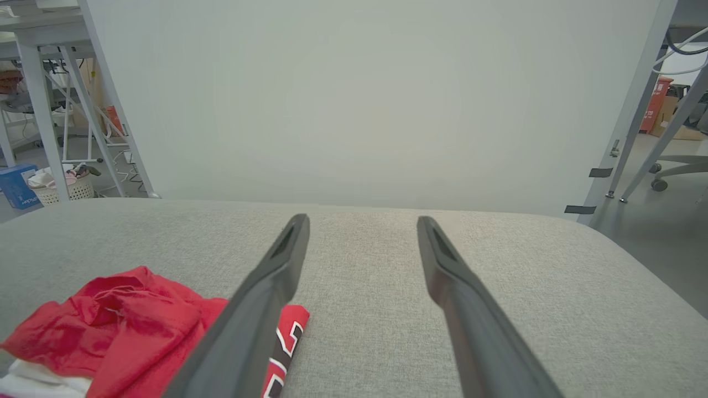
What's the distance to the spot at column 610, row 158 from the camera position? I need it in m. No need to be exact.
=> Close to 0.56 m.
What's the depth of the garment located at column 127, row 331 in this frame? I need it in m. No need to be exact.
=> That's 0.21 m.
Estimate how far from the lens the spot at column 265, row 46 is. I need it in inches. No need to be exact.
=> I'd say 23 in.
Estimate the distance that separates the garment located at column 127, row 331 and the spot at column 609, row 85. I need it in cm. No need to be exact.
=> The distance is about 80 cm.
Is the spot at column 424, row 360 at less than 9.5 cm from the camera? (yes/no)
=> No.
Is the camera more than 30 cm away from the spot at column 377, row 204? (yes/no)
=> Yes.
